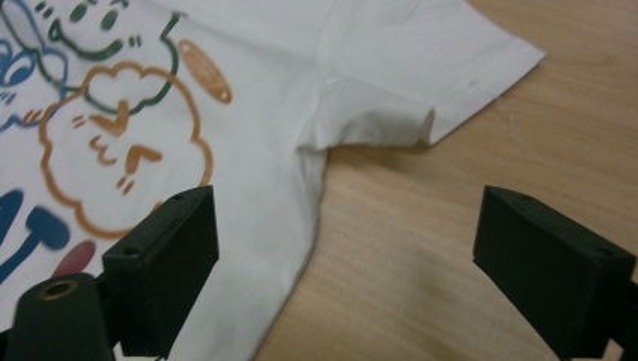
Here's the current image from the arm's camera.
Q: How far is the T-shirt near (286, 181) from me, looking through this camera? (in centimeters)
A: The camera is 15.3 centimeters from the T-shirt near (286, 181).
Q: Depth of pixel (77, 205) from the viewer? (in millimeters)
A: I'd estimate 157 millimeters.
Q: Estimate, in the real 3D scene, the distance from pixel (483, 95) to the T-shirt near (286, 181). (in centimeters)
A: Around 10.7 centimeters, point to point.
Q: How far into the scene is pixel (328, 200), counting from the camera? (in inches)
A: Pixel (328, 200) sits about 5.8 inches away.
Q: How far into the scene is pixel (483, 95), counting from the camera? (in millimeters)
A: Somewhere near 162 millimeters.
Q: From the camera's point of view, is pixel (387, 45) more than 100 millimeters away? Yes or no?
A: yes
